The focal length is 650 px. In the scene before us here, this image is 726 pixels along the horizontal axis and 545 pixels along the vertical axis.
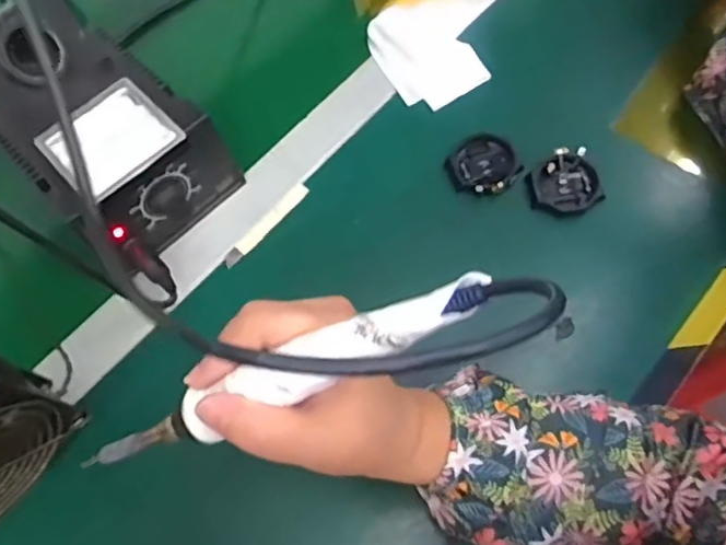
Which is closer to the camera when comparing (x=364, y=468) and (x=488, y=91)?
(x=364, y=468)

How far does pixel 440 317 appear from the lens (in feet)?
0.773

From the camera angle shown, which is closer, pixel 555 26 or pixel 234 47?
pixel 555 26

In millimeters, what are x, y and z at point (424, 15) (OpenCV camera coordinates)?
(54, -222, 558)

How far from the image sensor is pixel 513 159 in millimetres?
495

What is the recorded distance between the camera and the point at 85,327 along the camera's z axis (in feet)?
1.554

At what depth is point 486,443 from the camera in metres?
0.320

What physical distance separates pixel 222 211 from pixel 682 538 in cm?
37.3

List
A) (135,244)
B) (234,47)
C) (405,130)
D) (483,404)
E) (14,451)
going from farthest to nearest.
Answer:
(234,47) → (405,130) → (135,244) → (14,451) → (483,404)

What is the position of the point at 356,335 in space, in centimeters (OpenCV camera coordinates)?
(-0.2, 2.4, 24.8)

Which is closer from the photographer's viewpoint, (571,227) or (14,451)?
(14,451)

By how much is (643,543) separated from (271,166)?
1.191 ft

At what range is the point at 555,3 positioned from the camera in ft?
1.863

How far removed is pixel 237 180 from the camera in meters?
0.504

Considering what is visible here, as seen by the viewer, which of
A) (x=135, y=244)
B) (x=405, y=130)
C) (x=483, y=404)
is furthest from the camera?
(x=405, y=130)

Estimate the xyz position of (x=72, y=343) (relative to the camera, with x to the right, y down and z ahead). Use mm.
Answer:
(-204, 50, 469)

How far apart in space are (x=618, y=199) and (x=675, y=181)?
54 mm

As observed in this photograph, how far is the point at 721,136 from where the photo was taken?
1.620 ft

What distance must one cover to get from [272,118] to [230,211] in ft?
1.141

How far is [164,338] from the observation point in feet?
1.546

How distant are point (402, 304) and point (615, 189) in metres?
0.301

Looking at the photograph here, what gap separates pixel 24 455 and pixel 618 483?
0.347 m

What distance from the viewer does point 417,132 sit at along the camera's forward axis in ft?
1.707
